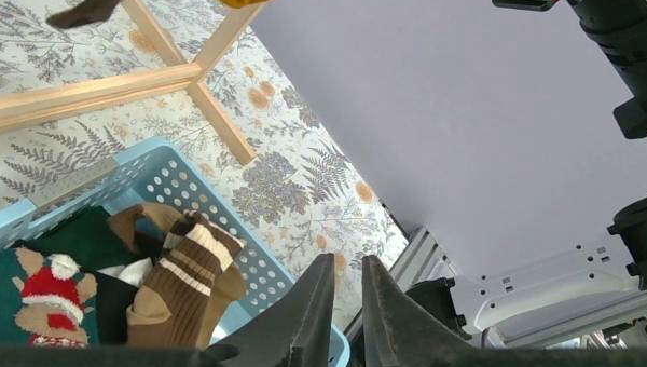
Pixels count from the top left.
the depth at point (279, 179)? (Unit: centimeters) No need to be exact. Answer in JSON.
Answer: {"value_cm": 68}
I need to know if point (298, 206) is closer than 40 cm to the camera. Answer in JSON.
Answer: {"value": false}
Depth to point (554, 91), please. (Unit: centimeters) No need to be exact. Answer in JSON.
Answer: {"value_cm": 70}
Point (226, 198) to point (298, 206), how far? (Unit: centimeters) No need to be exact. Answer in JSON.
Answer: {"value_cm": 12}
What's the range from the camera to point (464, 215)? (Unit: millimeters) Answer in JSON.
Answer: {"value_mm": 847}
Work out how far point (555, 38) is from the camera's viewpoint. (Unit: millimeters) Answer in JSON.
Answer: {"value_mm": 677}
